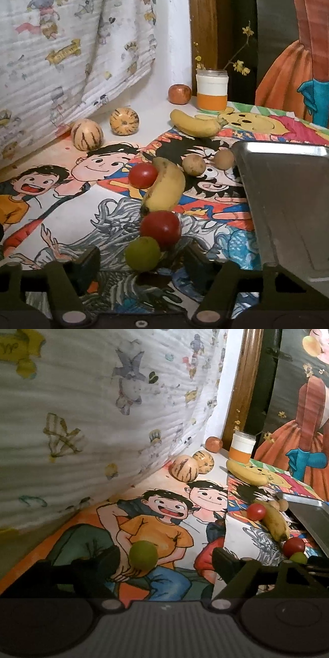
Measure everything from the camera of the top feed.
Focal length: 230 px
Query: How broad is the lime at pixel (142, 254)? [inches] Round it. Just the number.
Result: 1
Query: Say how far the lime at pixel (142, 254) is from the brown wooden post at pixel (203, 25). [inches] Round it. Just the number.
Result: 25
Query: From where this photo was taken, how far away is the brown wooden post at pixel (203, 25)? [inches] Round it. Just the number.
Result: 19
